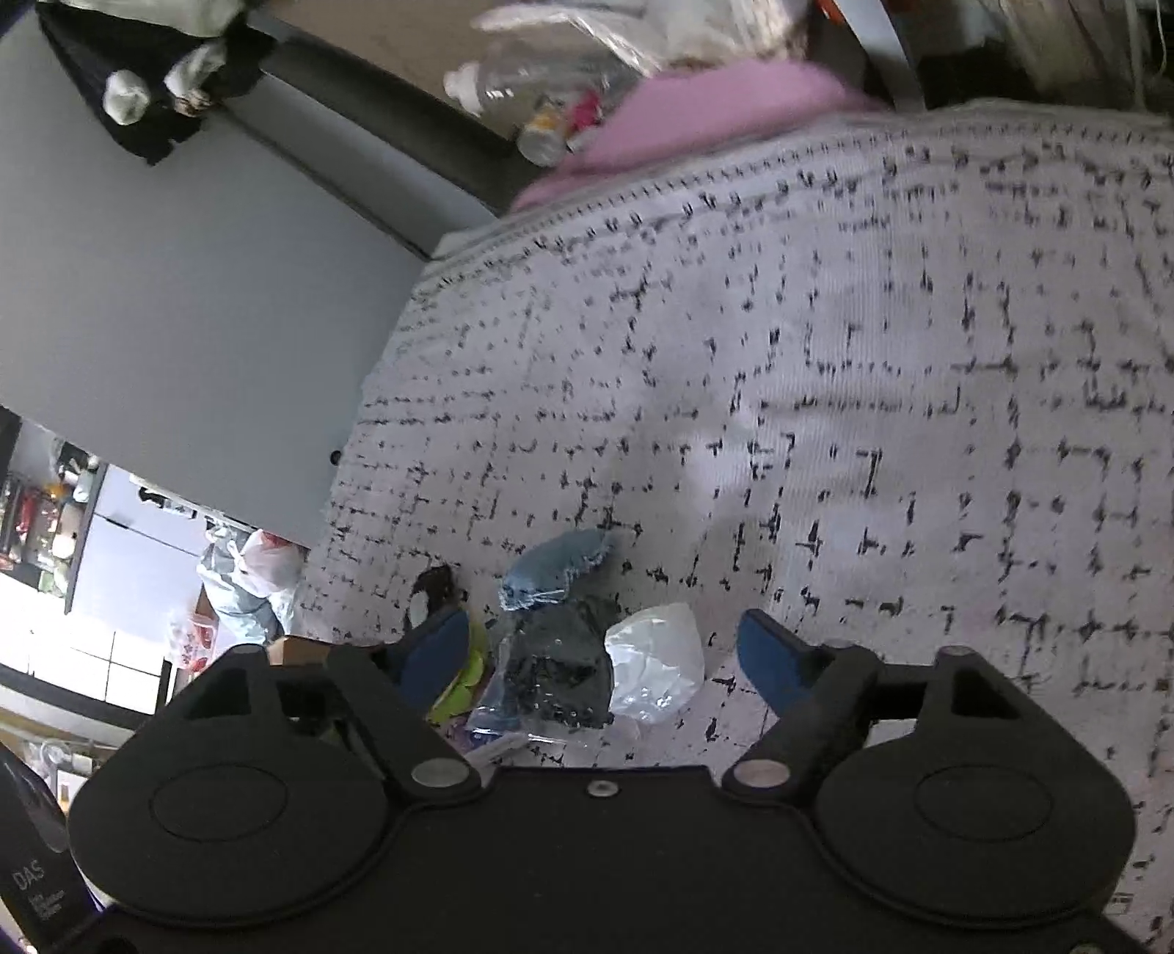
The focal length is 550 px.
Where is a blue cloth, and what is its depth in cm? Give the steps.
Location: (544, 574)
Opposite edges: (499, 595), (610, 546)
Size in the image = sqrt((610 - 499)**2 + (595 - 546)**2) = 121 px
Actual size ~ 6.0 cm
Distance from the camera = focal length * actual size / size in the image = 550 * 6.0 / 121 = 27.3 cm
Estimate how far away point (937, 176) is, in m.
0.215
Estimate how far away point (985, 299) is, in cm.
19.2
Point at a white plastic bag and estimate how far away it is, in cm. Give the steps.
Location: (658, 660)
Opposite edges: (613, 667), (703, 660)
Size in the image = sqrt((703 - 613)**2 + (667 - 660)**2) = 90 px
Actual size ~ 3.7 cm
Distance from the camera = focal length * actual size / size in the image = 550 * 3.7 / 90 = 22.6 cm
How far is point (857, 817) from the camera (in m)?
0.046
